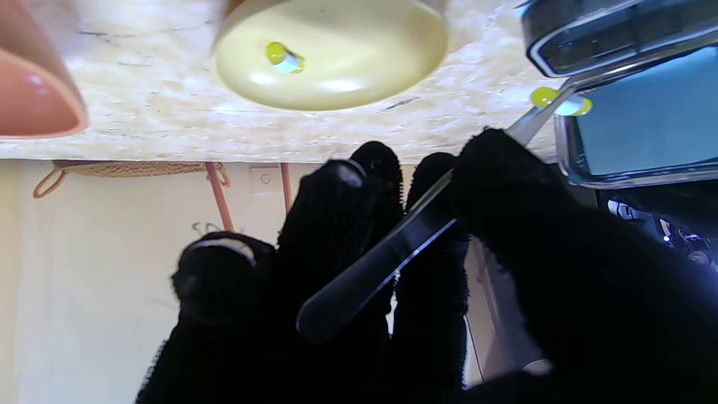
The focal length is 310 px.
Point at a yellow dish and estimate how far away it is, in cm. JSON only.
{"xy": [312, 55], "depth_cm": 14.8}
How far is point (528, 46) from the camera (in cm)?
13.4
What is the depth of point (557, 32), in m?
0.121
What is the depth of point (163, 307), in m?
0.353
